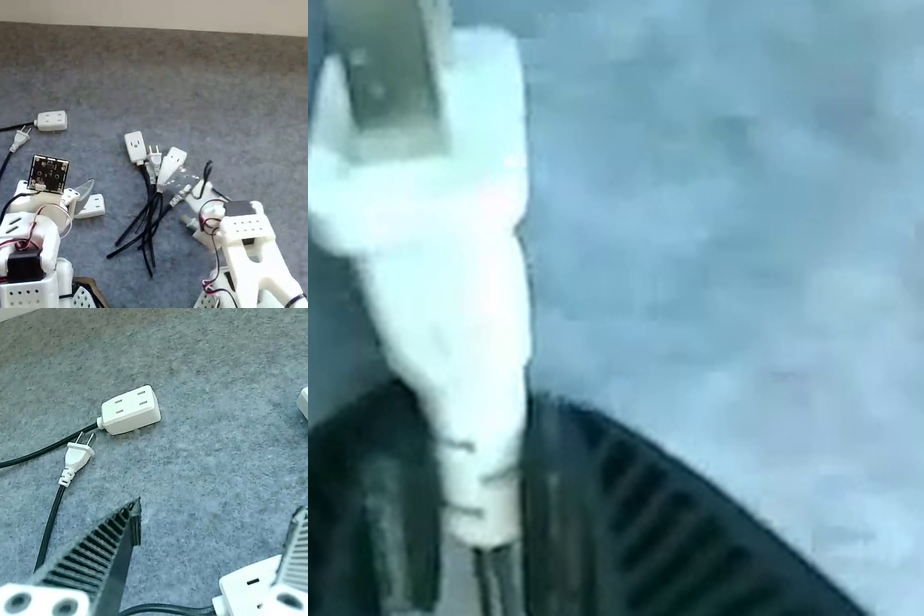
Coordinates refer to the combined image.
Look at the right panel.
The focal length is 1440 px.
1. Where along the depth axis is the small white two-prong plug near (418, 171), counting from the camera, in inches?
3.6 inches
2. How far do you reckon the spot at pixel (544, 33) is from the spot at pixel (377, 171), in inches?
0.8 inches
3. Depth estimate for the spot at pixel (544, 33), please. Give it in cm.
10.6 centimeters
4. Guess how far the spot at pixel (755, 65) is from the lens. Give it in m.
0.108 meters
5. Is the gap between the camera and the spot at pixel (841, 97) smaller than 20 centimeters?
Yep
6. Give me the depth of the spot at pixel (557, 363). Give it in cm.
11.8 centimeters
